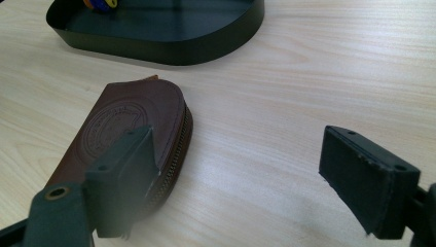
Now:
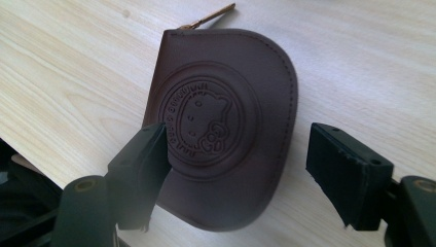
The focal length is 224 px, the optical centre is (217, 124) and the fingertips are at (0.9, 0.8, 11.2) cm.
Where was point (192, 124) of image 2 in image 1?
[110, 131]
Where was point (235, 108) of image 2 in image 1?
[141, 117]
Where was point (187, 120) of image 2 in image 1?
[107, 130]
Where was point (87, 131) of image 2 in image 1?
[22, 171]
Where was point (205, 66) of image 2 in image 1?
[128, 97]
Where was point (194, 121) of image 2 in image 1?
[112, 130]
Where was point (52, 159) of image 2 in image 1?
out of view
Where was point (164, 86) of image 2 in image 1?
[96, 113]
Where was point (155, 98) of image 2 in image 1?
[87, 120]
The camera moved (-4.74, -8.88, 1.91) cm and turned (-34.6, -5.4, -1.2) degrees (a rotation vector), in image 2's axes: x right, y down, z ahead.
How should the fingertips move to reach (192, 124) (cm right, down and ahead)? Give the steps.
Same point in image 1: (110, 131)
Lens distortion: small
Without the rotation = (110, 131) rotated by (34.6, 5.4, 1.2) degrees = (120, -20)
Disparity in y = -20 − 124 = -144 px
Pixels from centre = -20 − 124 = -144 px
Depth = (focal length × move down − pixels from centre × move ahead) ÷ disparity = (224 × (-8.88) − (-144) × 1.91) ÷ (-144) = (-1989.12 − (-275.04)) ÷ (-144) = -1714.08 ÷ (-144) = 11.9 cm
Right of the camera = (x − centre x) × depth ÷ focal length = (192 − 217) × 11.9 ÷ 224 = -1.3 cm
Down from the camera = (y − centre y) × depth ÷ focal length = (124 − 124) × 11.9 ÷ 224 = 0.0 cm
From the fingertips = (right, down, depth) − fingertips = (-1.3, 0.0, 11.9) − (0.9, 0.8, 11.2) = (-2.2, -0.8, 0.7) cm
Would closing now pinch that exact spot? maybe
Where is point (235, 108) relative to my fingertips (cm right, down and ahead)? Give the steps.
Same point in image 1: (141, 117)
Lens distortion: small
Without the rotation = (141, 117) rotated by (34.6, 5.4, 1.2) degrees = (151, -40)
Disparity in y = -40 − 108 = -148 px
Pixels from centre = -40 − 124 = -164 px
Depth = (focal length × move down − pixels from centre × move ahead) ÷ disparity = (224 × (-8.88) − (-164) × 1.91) ÷ (-148) = (-1989.12 − (-313.24)) ÷ (-148) = -1675.88 ÷ (-148) = 11.3 cm
Right of the camera = (x − centre x) × depth ÷ focal length = (235 − 217) × 11.3 ÷ 224 = 0.9 cm
Down from the camera = (y − centre y) × depth ÷ focal length = (108 − 124) × 11.3 ÷ 224 = -0.8 cm
From the fingertips = (right, down, depth) − fingertips = (0.9, -0.8, 11.3) − (0.9, 0.8, 11.2) = (0.0, -1.6, 0.1) cm
Would closing now pinch that exact spot? maybe
